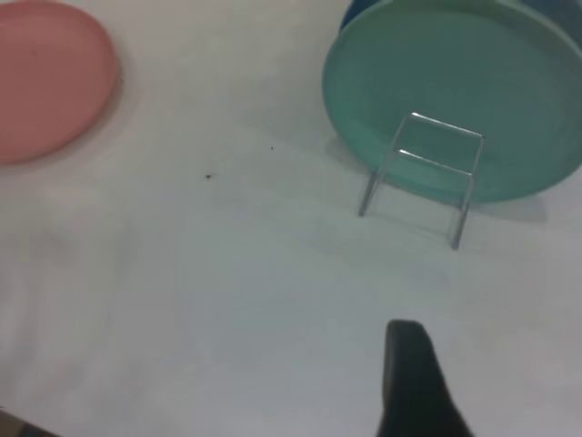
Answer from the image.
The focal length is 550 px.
spatial distance the spot at (x=99, y=222) to the spot at (x=466, y=49) (metres): 0.335
the spot at (x=293, y=83) z-depth (metres): 0.571
the spot at (x=466, y=49) observed depth (metres): 0.390
real distance the spot at (x=18, y=274) to the spot at (x=29, y=371) (metres): 0.087
excess range of the spot at (x=329, y=33) relative to the spot at (x=18, y=274) (metres): 0.125
